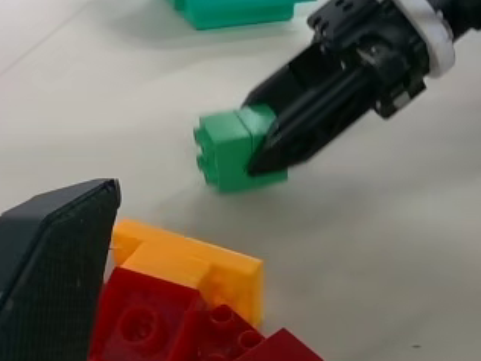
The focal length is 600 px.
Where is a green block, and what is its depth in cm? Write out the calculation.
Pixel: (238, 145)
Endpoints: (229, 109), (247, 191)
Apparent size = √((247 - 229)² + (191 - 109)²) = 84 px
Actual size ≈ 4.2 cm
Distance from the camera = focal length × actual size / apparent size = 600 × 4.2 / 84 = 30.0 cm
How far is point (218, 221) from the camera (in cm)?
27.8
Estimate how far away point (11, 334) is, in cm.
6.3
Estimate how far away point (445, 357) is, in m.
0.21
